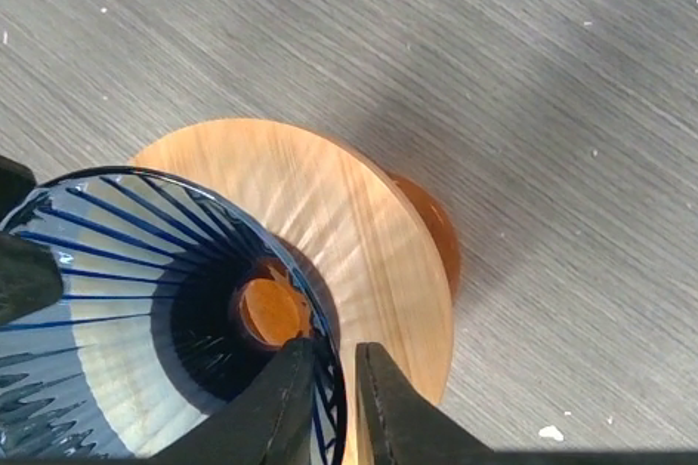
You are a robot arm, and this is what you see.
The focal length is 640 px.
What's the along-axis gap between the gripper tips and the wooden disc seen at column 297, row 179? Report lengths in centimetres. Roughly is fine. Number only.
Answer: 5
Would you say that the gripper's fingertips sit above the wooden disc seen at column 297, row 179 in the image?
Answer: no
